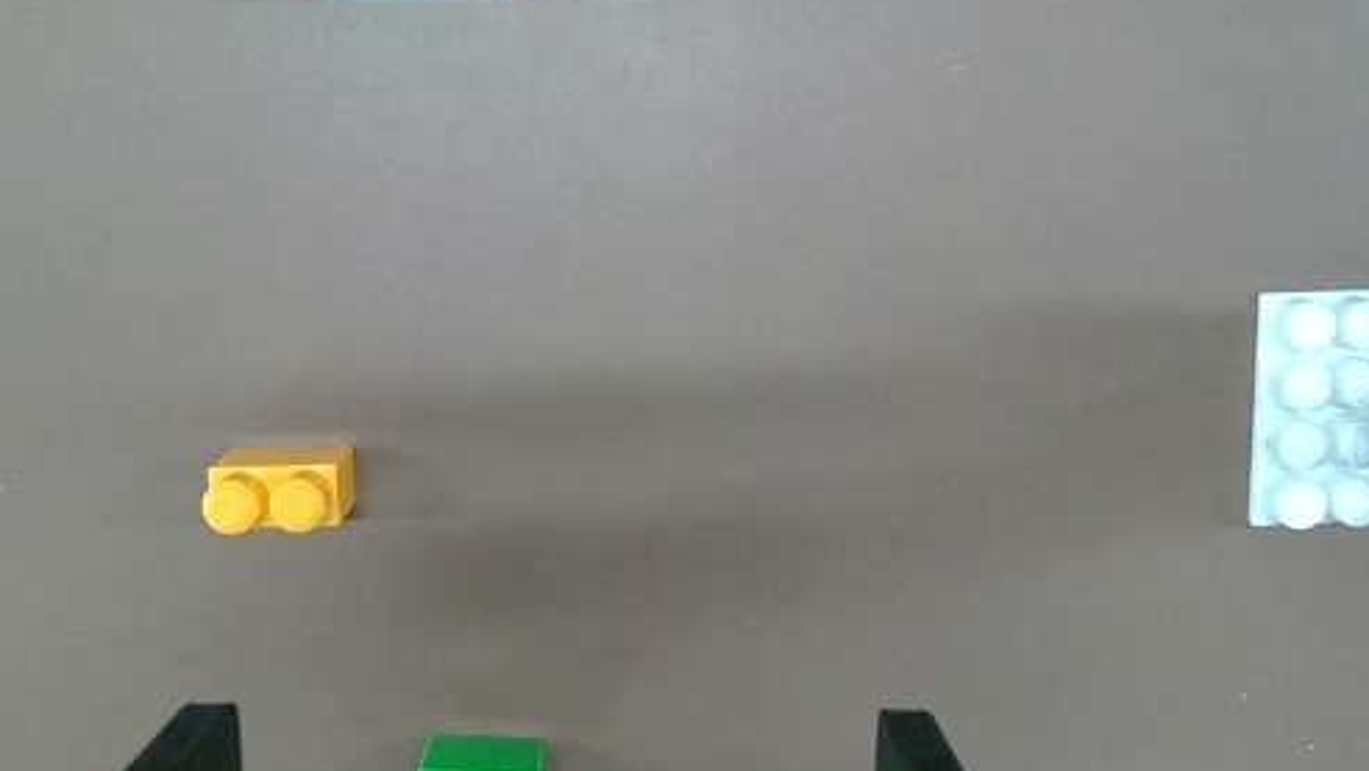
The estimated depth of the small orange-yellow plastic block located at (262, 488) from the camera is 51.8 centimeters.
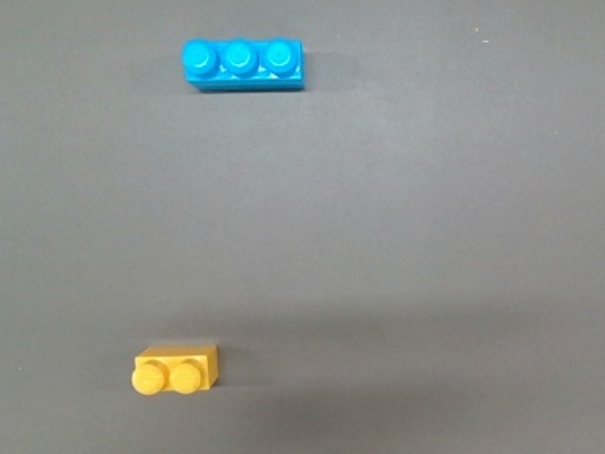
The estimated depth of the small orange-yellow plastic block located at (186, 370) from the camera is 50.8 centimeters.
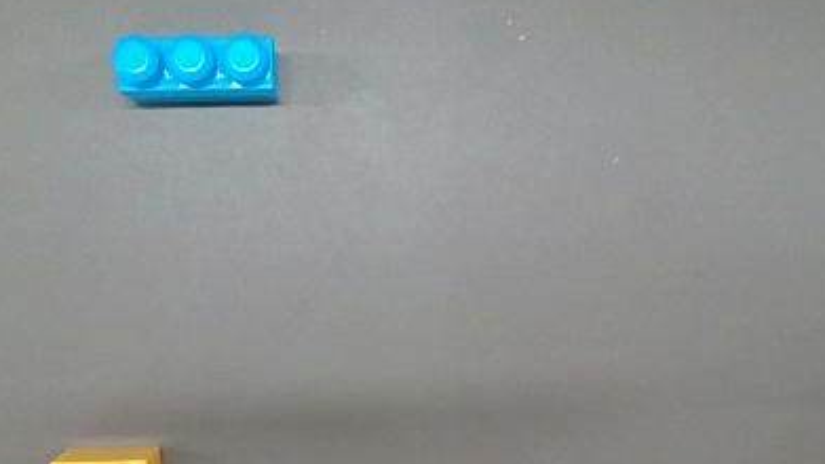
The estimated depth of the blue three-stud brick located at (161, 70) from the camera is 48.8 centimeters.
